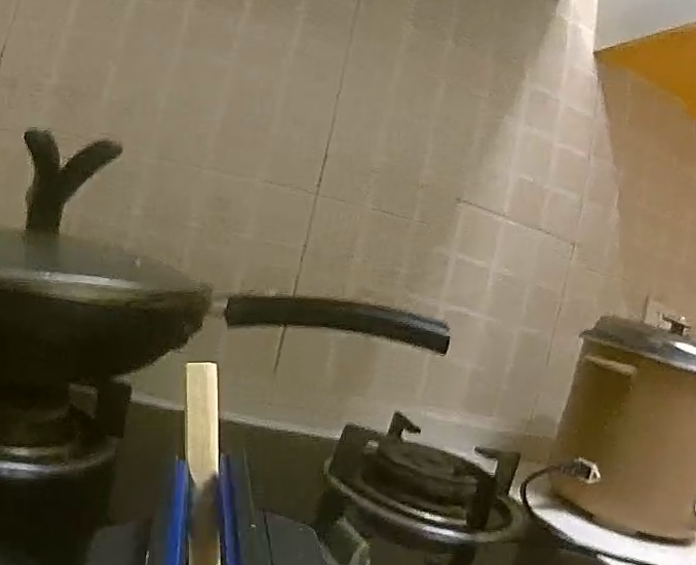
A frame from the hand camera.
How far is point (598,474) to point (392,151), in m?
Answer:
A straight line from point (598,474) to point (392,151) would be 0.507 metres long.
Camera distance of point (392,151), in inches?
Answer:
In camera coordinates, point (392,151) has a depth of 34.6 inches.
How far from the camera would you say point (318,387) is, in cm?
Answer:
Point (318,387) lies at roughly 86.7 centimetres from the camera.
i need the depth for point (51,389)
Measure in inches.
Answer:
In camera coordinates, point (51,389) has a depth of 19.4 inches.
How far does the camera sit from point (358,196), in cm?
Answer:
The camera sees point (358,196) at a depth of 86.5 centimetres.
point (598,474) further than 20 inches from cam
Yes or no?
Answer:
Yes
